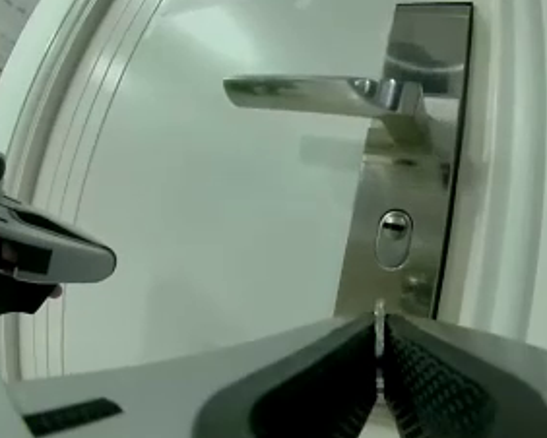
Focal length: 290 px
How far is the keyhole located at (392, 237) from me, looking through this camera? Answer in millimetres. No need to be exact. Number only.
183
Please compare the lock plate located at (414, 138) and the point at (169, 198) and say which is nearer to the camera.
lock plate located at (414, 138)
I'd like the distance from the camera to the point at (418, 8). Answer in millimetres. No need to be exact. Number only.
194
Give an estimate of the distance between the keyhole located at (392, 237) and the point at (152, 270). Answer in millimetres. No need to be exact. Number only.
256
